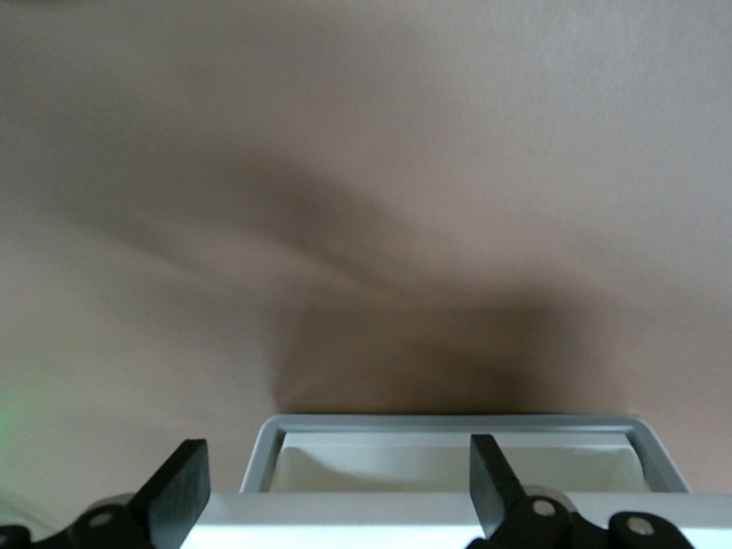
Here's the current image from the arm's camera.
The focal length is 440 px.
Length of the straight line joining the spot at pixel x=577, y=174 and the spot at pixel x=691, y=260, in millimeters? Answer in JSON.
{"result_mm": 90}
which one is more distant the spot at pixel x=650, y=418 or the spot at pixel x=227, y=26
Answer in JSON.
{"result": "spot at pixel x=650, y=418"}
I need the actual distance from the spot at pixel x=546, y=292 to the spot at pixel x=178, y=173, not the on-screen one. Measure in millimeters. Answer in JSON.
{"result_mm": 225}
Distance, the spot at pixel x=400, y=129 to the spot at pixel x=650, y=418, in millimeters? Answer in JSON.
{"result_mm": 277}
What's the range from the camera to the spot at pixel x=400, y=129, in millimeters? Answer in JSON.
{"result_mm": 223}
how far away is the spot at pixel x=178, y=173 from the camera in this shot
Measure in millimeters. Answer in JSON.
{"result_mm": 245}
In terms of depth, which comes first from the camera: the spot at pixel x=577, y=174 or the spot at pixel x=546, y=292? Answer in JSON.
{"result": "spot at pixel x=577, y=174"}
